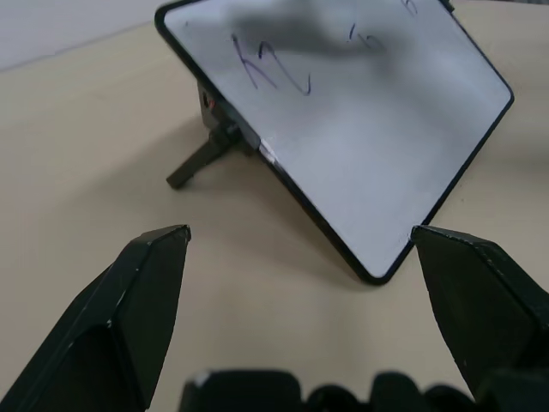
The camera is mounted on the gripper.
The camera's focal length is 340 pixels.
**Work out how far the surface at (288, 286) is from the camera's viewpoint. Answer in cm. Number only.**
19.7

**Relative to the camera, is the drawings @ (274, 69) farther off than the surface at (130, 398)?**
yes

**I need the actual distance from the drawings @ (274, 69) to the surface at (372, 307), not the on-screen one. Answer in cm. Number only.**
14.9

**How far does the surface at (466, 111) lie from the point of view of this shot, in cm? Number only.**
28.3

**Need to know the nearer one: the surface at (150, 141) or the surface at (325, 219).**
surface at (325, 219)

